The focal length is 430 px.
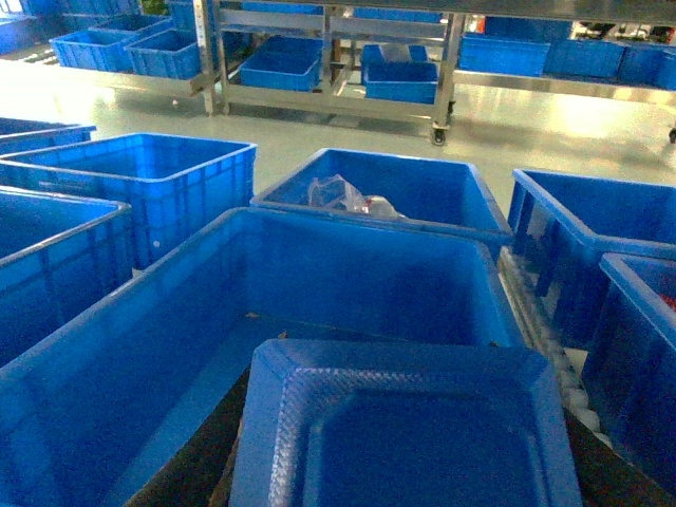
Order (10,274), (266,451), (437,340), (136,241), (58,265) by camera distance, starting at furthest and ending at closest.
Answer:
(136,241)
(437,340)
(58,265)
(10,274)
(266,451)

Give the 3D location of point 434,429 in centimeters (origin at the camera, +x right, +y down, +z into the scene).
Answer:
(1.3, 2.5, 6.2)

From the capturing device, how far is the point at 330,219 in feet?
1.798

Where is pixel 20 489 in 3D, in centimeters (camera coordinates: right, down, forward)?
(-19.8, 13.8, 25.5)

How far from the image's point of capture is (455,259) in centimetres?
52.3

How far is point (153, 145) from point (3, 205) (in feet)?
1.726

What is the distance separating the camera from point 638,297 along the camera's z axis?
1.330 feet

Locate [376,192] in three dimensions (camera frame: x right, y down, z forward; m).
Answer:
(0.067, -0.164, 1.004)

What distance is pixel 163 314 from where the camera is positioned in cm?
39.3

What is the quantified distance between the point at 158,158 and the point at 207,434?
113.3 cm

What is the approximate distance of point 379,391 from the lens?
0.063 metres

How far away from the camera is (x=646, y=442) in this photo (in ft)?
1.273

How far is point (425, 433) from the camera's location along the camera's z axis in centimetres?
6.2

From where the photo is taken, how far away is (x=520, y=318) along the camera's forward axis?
2.502ft

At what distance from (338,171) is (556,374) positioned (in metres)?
0.639

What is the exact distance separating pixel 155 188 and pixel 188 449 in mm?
656

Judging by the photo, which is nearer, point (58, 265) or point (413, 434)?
point (413, 434)

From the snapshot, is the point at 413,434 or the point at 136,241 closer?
the point at 413,434

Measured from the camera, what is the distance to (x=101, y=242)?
49.9 centimetres

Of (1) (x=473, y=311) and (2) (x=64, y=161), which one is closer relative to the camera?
(1) (x=473, y=311)

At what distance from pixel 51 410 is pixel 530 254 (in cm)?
76.7

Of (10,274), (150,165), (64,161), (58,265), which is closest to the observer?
(10,274)

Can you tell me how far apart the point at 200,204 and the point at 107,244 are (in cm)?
28.5
